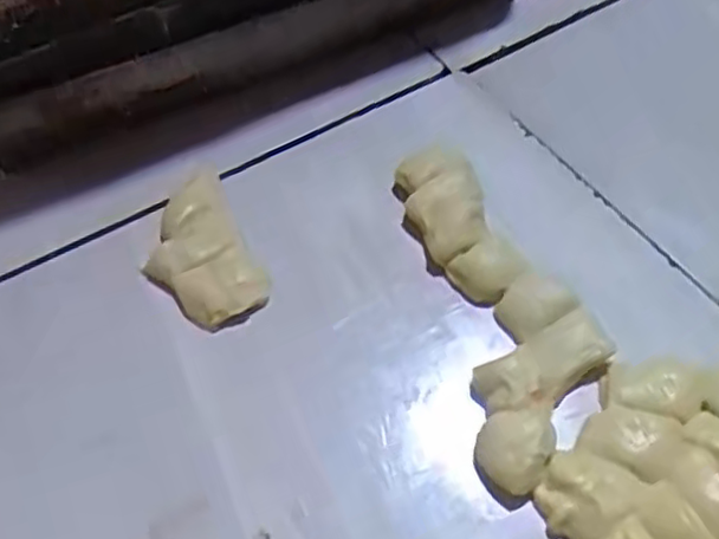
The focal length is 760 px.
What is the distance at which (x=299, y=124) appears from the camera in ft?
1.837

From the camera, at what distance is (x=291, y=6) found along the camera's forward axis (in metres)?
0.543

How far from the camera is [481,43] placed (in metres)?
0.613

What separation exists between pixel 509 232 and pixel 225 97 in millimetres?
243

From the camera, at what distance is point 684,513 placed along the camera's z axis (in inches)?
14.87

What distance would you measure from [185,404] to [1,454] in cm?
11.3

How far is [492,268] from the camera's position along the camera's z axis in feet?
1.535

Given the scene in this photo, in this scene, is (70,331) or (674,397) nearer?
(674,397)

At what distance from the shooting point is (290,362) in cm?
47.8

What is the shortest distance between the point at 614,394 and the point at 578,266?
0.136 meters

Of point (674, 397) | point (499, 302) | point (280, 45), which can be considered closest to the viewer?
point (674, 397)

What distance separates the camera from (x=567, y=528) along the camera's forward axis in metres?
0.385

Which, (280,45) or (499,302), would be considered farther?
(280,45)

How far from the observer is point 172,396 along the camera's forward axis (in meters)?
0.480

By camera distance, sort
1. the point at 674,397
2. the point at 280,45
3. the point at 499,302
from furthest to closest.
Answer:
the point at 280,45, the point at 499,302, the point at 674,397

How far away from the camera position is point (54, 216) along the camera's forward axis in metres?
0.517

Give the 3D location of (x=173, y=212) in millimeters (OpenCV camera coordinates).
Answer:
(-123, -38, 502)

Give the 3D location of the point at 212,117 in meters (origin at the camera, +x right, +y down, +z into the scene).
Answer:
(-0.117, -0.121, 0.601)

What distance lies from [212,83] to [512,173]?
234 mm

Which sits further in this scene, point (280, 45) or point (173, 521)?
point (280, 45)

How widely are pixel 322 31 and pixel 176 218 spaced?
0.615 feet

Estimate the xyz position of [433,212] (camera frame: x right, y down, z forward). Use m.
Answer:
(0.048, -0.037, 0.492)

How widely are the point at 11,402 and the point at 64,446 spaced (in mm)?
42
